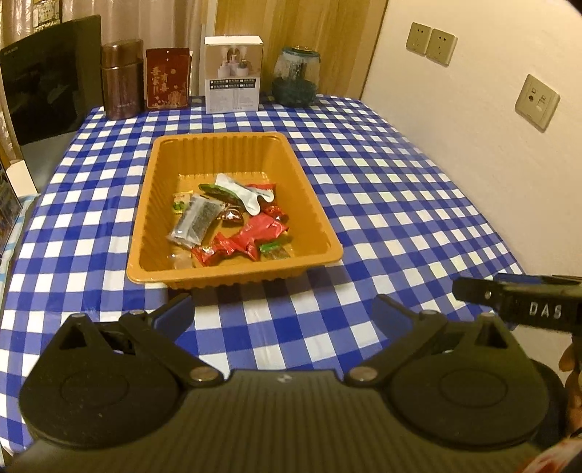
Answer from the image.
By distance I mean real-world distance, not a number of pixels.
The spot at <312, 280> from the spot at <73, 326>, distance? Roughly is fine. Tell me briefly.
Approximately 279 mm.
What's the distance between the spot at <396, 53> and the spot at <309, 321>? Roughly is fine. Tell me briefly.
Roughly 786 mm.
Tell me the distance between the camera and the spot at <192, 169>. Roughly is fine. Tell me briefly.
426 mm from the camera.
